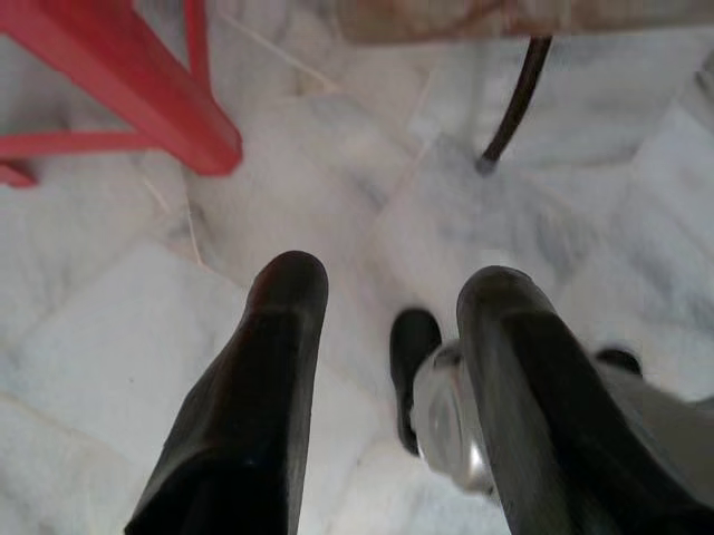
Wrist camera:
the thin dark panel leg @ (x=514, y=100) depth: 0.52 metres
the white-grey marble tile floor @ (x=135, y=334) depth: 0.62 metres
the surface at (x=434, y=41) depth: 0.38 metres
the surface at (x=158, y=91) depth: 0.42 metres
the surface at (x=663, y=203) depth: 0.64 metres
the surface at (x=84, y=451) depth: 0.62 metres
